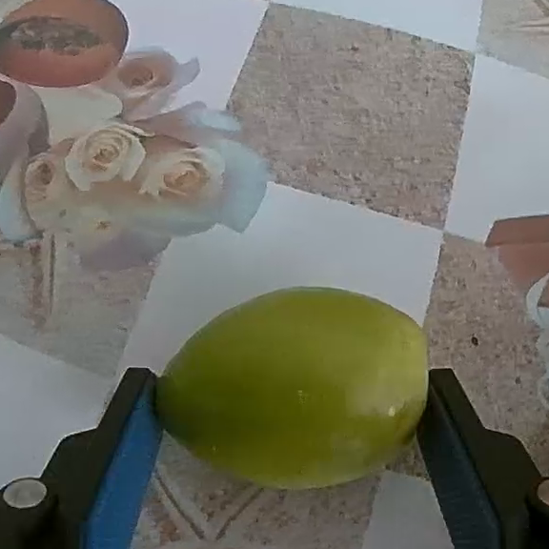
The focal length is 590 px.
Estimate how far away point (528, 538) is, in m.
0.068
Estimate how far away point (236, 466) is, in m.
0.101
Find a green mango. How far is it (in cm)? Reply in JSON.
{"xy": [299, 387], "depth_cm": 9.4}
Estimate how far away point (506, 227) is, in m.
0.144
